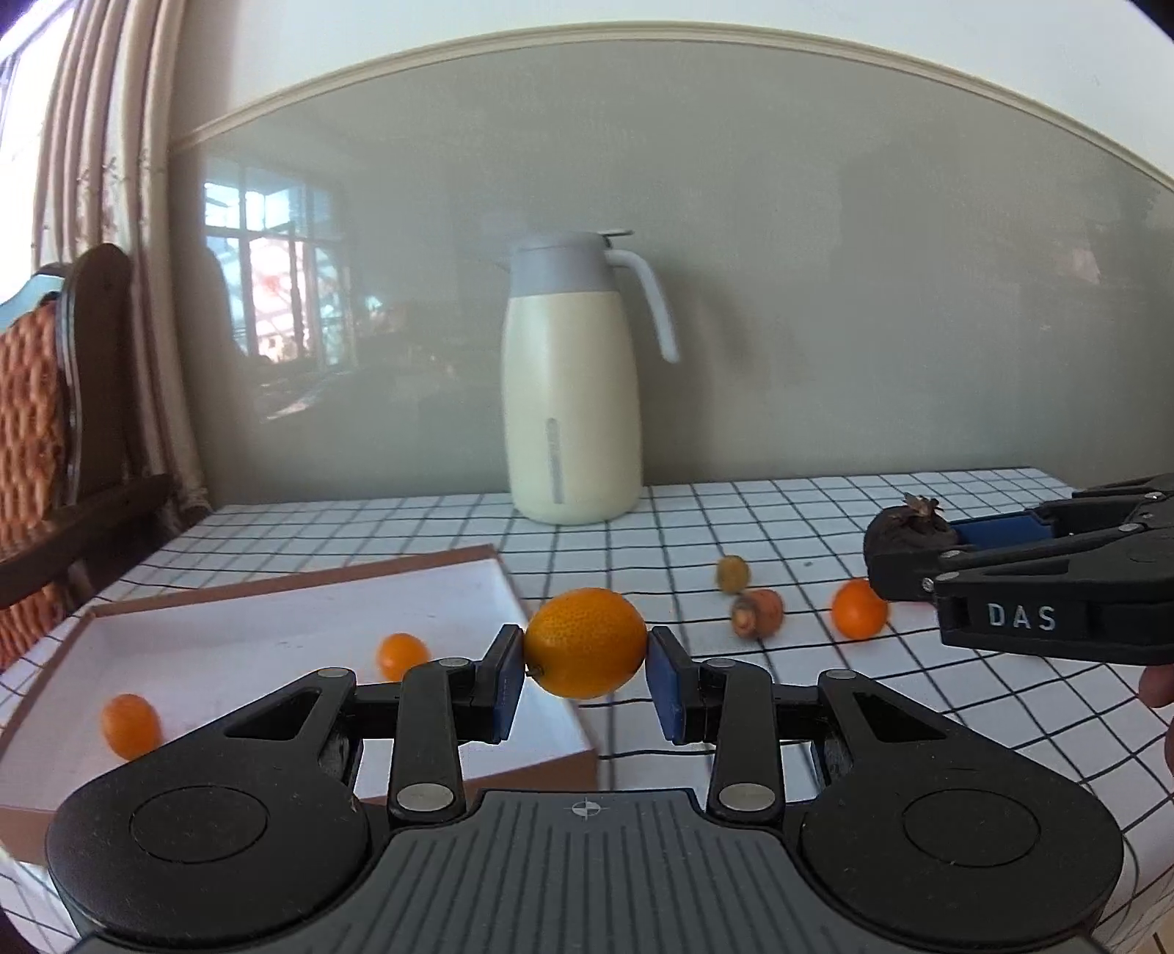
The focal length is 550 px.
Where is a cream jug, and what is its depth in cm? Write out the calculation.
Location: (573, 382)
Edges: (589, 231), (589, 524)
Span in pixels = 524 - 231 = 293 px
Actual span ~ 27.9 cm
Depth = focal length * actual span / span in pixels = 550 * 27.9 / 293 = 52.4 cm
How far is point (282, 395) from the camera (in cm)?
65.1
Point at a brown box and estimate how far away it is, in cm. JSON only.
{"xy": [309, 588], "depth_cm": 35.1}
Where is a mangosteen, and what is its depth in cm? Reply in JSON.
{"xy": [907, 533], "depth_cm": 19.4}
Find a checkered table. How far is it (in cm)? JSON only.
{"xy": [734, 529], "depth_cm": 50.5}
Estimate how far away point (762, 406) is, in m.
0.634
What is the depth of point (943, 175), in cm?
51.5
